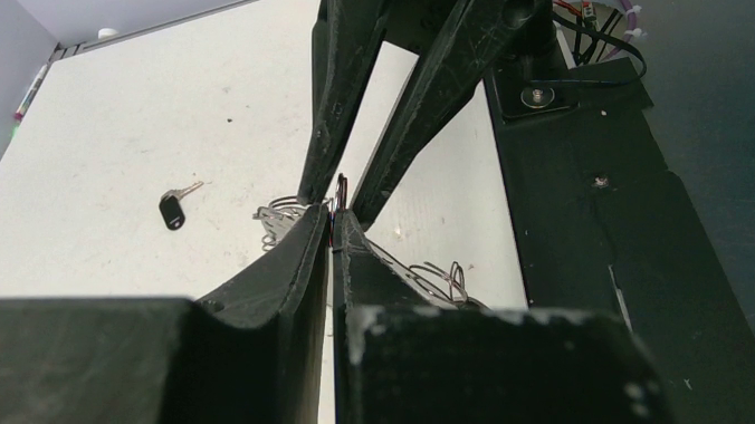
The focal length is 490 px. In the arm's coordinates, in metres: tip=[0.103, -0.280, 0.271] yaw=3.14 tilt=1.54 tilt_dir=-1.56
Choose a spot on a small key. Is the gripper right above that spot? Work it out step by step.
Small key: pixel (169, 205)
Spot straight below the gripper: (455, 394)
Gap right in the image: about -0.294 m
Gap up in the image: about 0.212 m
Image right, in the arm's axes = (cos(yaw), sin(yaw)) = (cos(3.14), sin(3.14)) = (-1.000, 0.002)
Image up, in the arm's axes = (-sin(yaw), cos(yaw)) = (-0.002, -1.000)
Move = gap right * image right + gap up * image up = -0.294 * (-1.000, 0.002) + 0.212 * (-0.002, -1.000) = (0.294, -0.213) m
Goal = tip + move = (0.103, -0.280) + (0.294, -0.213) = (0.397, -0.493) m
Length of the move = sqrt(0.294^2 + (-0.213)^2) = 0.363 m
Lined up (within 0.02 m)? 0.363 >= 0.02, so no
